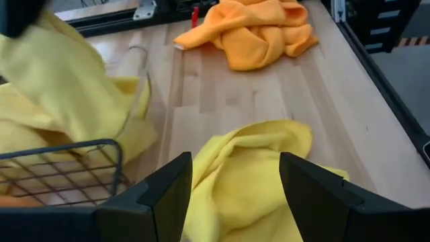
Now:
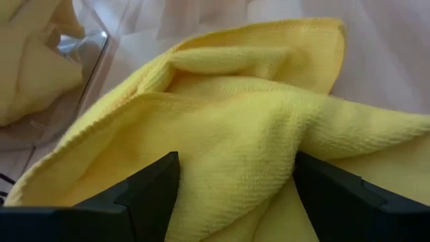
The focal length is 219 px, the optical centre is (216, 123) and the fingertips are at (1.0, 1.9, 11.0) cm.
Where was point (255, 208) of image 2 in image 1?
[278, 208]
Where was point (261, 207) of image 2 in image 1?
[281, 208]
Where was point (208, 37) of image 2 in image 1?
[249, 127]
